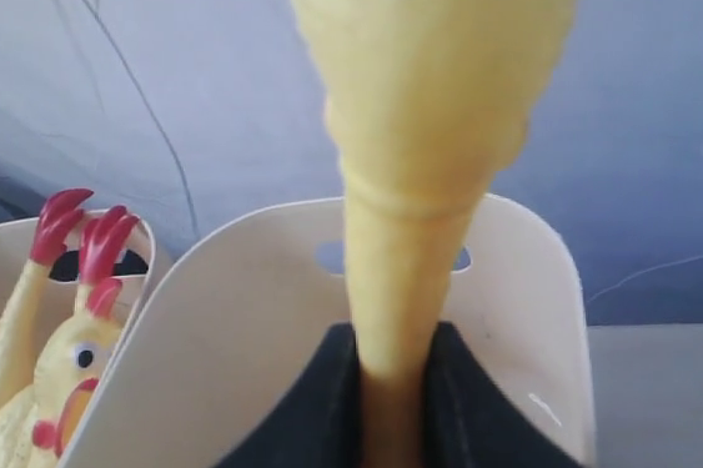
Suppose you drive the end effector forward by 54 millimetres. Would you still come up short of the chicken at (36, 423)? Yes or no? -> Yes
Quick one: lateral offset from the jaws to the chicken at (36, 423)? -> 0.147 metres left
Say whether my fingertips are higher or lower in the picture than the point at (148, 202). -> Lower
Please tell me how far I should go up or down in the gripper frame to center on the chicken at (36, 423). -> 0.105 metres down
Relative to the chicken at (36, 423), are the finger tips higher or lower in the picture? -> Higher
